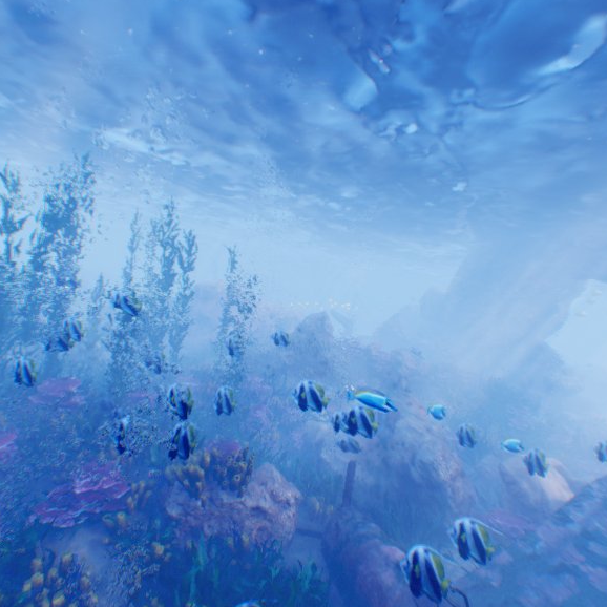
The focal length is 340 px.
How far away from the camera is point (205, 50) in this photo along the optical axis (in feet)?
34.0

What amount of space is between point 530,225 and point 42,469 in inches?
1098

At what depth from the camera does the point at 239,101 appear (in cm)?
1297

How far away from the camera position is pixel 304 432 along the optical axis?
48.6ft

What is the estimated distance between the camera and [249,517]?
295 inches

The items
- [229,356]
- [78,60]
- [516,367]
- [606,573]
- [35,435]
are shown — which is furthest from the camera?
[516,367]

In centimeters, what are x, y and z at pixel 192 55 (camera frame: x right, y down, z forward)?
(-359, -805, 1065)

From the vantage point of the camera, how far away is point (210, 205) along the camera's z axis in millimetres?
32546

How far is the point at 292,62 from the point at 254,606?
12.9 metres

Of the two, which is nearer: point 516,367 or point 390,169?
point 390,169

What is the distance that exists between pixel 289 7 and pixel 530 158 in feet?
37.3

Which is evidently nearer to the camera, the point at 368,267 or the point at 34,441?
the point at 34,441

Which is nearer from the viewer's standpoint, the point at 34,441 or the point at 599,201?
the point at 34,441

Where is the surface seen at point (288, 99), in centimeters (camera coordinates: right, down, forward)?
(-57, -762, 1233)

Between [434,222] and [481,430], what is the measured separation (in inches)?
605

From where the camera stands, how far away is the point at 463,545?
5.04 metres

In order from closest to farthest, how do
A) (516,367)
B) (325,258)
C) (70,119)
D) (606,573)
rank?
(606,573)
(70,119)
(516,367)
(325,258)

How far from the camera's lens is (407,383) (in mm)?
20102

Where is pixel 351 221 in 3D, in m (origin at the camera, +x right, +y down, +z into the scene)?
(4.26, -7.40, 29.89)

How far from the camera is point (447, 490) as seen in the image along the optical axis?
9.72 metres

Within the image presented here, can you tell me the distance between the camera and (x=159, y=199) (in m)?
33.4

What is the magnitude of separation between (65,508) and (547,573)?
9.52 metres

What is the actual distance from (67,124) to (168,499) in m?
20.2
